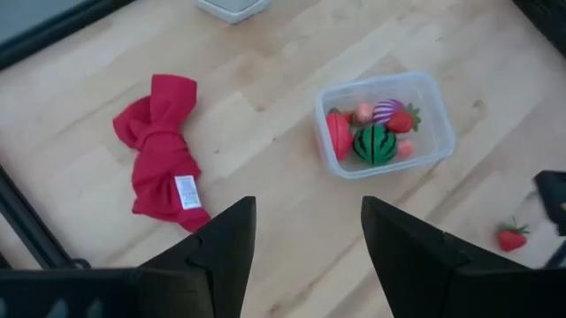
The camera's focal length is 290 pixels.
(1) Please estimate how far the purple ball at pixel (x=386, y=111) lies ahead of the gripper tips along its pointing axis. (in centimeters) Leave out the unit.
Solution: 32
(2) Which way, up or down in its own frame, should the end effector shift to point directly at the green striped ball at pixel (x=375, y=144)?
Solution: down
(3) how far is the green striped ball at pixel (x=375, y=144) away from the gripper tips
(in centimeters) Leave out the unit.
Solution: 30
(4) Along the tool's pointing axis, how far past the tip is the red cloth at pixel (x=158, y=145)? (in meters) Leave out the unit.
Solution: 0.23
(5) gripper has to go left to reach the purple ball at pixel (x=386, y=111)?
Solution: No.
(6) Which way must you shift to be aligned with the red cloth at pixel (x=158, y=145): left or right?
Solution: left
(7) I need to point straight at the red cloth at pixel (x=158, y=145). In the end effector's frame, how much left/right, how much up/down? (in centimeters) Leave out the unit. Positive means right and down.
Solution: [-16, 4]
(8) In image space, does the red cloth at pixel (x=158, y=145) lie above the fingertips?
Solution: Yes.
